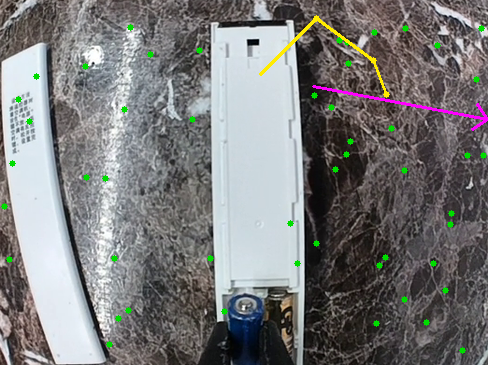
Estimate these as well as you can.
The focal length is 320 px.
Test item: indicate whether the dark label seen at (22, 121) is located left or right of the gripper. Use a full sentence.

The dark label seen at (22, 121) lies to the gripper's left.

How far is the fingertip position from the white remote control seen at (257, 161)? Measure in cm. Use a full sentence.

Right now, the white remote control seen at (257, 161) is 5.5 centimetres from the gripper tips.

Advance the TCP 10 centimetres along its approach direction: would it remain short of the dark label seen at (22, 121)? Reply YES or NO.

NO.

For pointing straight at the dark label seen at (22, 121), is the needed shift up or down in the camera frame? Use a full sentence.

To line up on the dark label seen at (22, 121), the camera view shows the gripper should go up.

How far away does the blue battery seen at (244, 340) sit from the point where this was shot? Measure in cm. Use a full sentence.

The camera sees the blue battery seen at (244, 340) at a depth of 8.3 centimetres.

